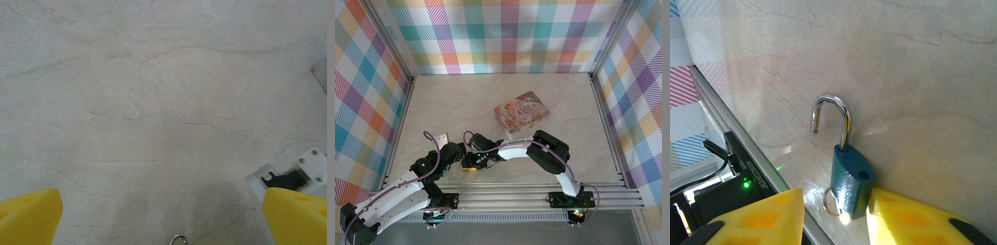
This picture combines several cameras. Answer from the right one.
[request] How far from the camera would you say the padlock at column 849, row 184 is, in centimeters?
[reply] 8.5 cm
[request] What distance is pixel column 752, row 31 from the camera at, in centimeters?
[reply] 13.3 cm
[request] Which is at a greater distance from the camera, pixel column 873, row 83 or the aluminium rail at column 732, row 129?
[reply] The aluminium rail at column 732, row 129
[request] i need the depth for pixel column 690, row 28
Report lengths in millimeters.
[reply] 276 mm
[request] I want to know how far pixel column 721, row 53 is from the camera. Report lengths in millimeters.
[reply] 204 mm
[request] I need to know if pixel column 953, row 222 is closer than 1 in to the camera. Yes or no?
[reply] No
